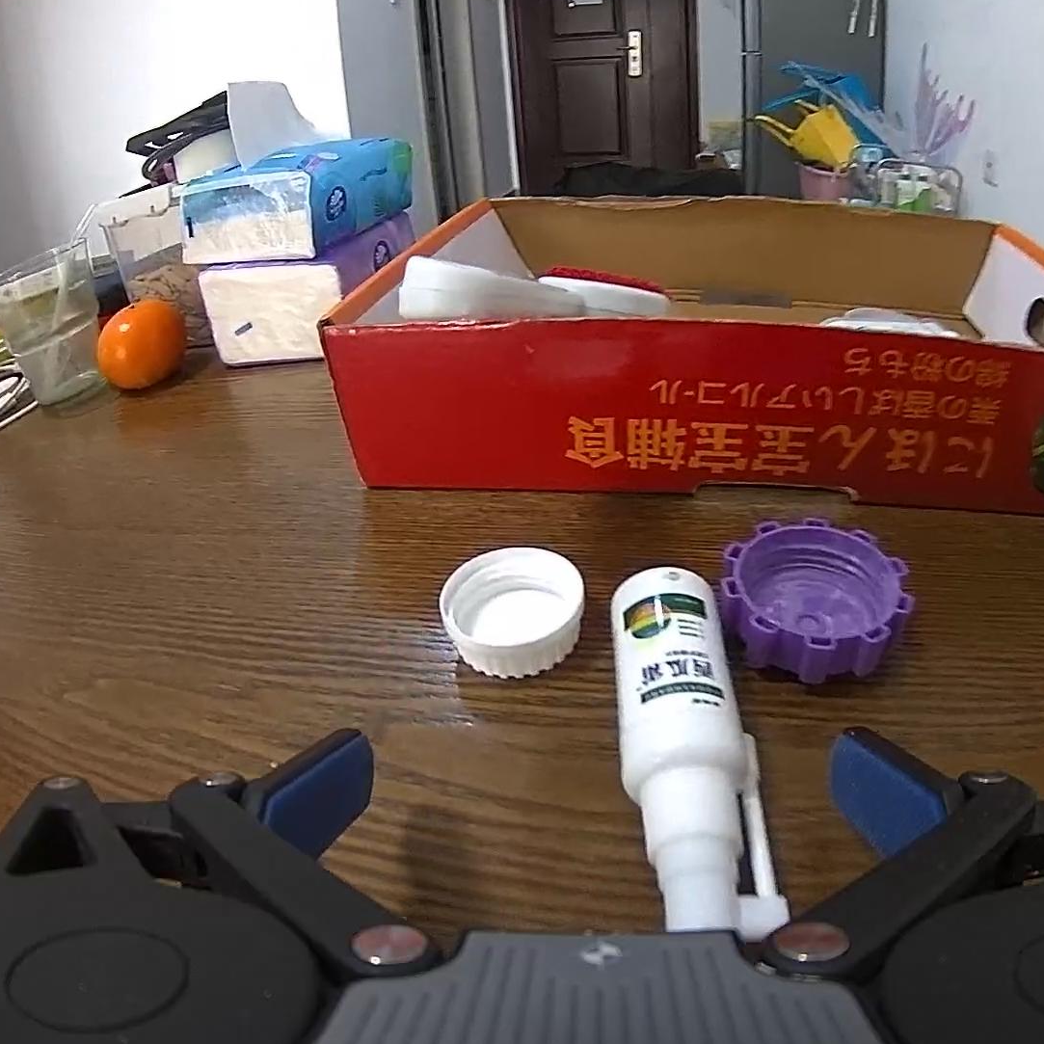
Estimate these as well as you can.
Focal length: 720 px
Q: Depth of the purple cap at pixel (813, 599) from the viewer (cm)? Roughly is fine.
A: That's 20 cm.
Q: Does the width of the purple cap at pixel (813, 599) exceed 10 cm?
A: no
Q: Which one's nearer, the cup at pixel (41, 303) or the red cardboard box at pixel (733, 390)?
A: The red cardboard box is nearer.
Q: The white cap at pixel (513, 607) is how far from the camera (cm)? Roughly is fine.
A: The camera is 21 cm from the white cap at pixel (513, 607).
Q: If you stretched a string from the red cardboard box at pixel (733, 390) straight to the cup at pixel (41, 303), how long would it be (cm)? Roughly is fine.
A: Best guess: 45 cm.
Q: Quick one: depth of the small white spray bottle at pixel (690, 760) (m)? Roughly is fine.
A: Looks like 0.15 m.
